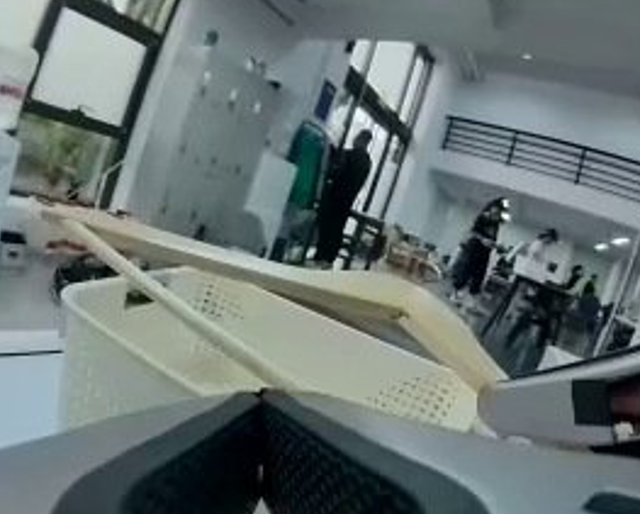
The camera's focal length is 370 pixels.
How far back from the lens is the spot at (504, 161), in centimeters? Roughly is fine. 450 cm.
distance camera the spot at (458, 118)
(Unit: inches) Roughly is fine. 189 in.
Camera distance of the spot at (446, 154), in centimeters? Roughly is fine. 487 cm.
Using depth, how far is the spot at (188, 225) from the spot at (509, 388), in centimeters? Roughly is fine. 276 cm.
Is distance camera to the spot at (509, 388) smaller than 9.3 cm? No.
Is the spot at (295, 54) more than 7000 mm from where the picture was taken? No.
